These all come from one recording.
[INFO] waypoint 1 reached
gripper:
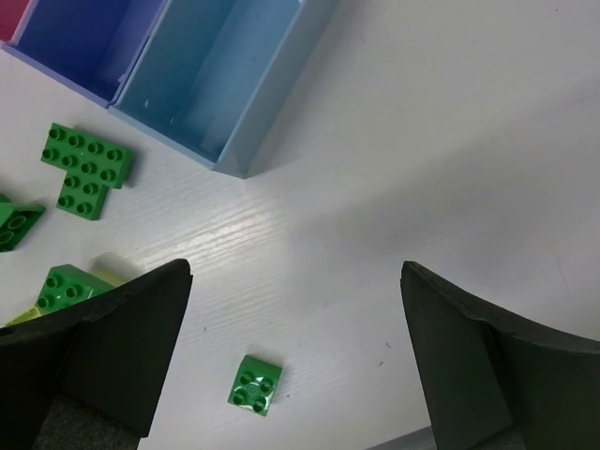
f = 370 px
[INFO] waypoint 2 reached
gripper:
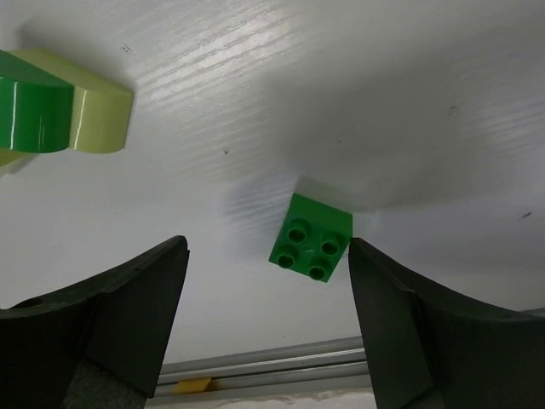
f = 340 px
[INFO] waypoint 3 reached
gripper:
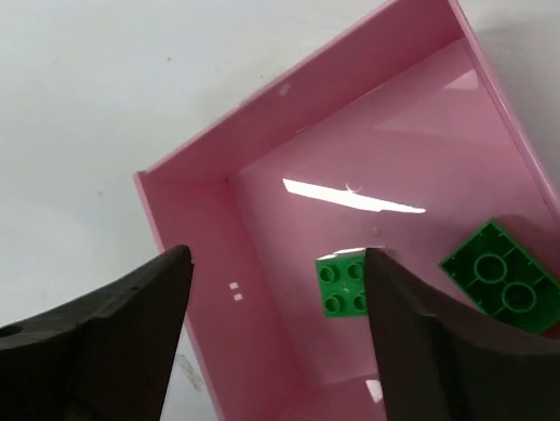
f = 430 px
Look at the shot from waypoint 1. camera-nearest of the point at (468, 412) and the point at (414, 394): The point at (468, 412).
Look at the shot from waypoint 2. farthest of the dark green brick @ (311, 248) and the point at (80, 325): The dark green brick @ (311, 248).
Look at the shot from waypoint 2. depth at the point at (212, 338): 23.2 cm.
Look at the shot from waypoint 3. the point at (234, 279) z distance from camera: 24.4 cm.
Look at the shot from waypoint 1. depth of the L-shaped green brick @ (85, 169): 27.7 cm.
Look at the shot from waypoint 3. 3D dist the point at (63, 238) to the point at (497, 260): 34.2 cm.
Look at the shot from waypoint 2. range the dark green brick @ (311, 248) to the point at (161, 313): 7.1 cm.
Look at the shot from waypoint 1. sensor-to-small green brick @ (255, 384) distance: 27.5 cm.
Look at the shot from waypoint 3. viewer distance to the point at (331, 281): 22.0 cm.
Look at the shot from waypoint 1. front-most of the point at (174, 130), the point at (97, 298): The point at (97, 298).
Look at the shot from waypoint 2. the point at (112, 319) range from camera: 8.4 cm.
